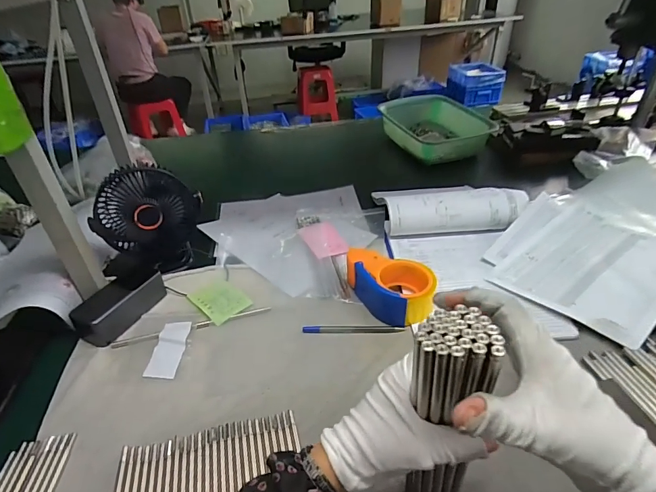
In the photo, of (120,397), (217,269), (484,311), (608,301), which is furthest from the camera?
(217,269)

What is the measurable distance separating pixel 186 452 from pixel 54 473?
140 mm

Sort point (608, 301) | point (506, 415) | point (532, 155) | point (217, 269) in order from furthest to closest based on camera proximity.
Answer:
point (532, 155) → point (217, 269) → point (608, 301) → point (506, 415)

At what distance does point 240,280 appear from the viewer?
0.671 m

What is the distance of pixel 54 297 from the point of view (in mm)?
568

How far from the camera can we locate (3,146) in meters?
0.422

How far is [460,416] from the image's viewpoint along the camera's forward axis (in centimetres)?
20.9

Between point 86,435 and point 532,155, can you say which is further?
point 532,155

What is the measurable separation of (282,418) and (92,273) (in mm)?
363

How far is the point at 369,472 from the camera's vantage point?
26.0 cm

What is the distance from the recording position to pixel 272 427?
0.444 metres

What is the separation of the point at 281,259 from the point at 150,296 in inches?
8.57

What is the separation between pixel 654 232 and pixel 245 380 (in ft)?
2.463

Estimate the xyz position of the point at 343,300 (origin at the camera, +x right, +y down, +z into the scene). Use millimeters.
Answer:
(24, 85, 618)

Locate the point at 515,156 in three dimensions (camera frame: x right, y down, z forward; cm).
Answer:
(48.5, -22.9, 106.3)

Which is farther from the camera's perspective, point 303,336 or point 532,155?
point 532,155

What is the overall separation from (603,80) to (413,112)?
517 mm

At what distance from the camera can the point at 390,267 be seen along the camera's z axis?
59.0cm

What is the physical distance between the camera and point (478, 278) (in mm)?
639

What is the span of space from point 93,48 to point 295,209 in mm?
469

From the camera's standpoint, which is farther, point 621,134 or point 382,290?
point 621,134

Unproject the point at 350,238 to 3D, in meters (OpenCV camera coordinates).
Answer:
(0.040, -0.012, 0.729)

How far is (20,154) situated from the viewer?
0.473 m
